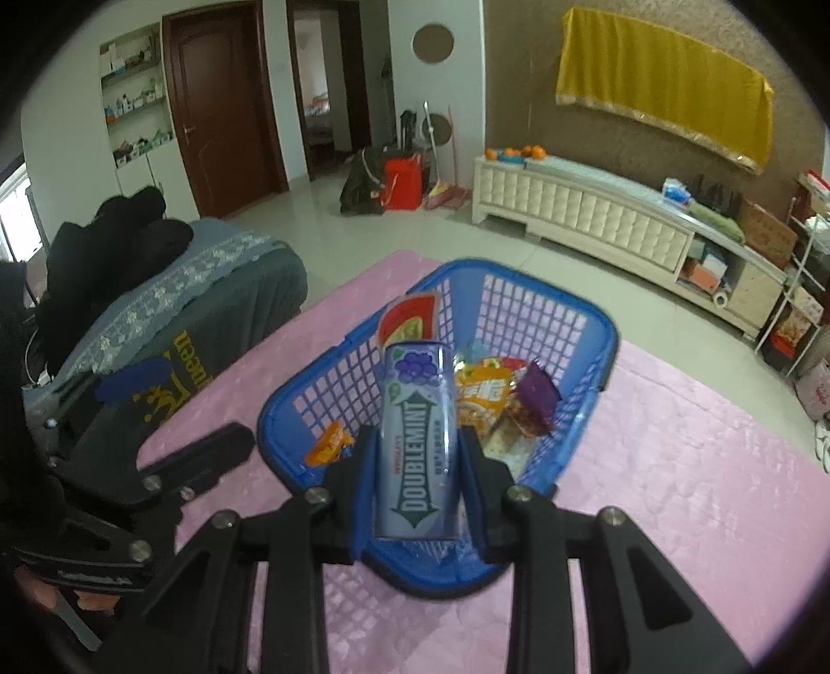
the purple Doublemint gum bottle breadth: 1.1 inches.
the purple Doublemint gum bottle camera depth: 4.1 inches.
